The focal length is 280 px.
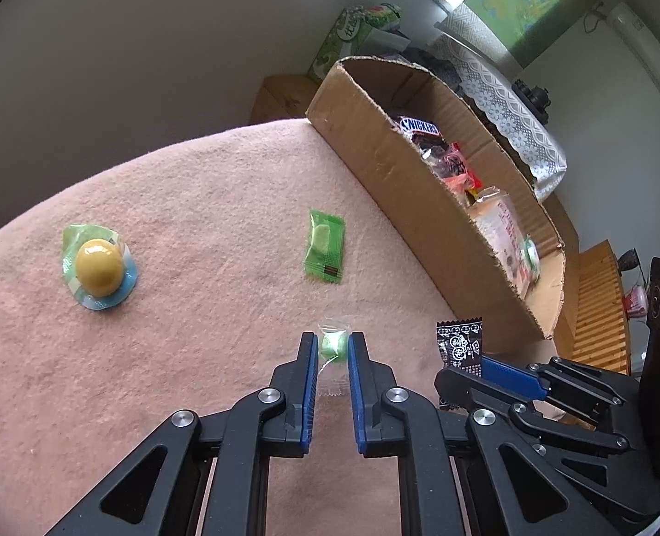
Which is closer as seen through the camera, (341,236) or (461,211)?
(461,211)

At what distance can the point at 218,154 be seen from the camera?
0.168 m

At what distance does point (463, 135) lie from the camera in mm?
276

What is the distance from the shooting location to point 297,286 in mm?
159

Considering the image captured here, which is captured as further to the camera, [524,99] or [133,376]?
[524,99]

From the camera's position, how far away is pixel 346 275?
17.7 centimetres

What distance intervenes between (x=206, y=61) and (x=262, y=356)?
0.658m

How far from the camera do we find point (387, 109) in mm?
287

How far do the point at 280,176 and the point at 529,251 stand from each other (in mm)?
241

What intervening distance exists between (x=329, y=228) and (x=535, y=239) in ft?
0.838

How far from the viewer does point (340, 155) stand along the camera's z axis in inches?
8.47

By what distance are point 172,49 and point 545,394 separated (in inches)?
28.70

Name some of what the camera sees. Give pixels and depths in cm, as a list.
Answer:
- small wrapped candy [334, 346]: 12.0 cm

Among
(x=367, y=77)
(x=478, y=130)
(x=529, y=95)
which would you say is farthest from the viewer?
(x=529, y=95)

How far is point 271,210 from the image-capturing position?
0.171m

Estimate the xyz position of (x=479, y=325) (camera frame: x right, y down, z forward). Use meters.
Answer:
(0.084, 0.032, 0.142)

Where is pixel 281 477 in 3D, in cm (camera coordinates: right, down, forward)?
(-2.5, 10.5, 11.3)

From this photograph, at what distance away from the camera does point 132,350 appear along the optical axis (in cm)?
10.6
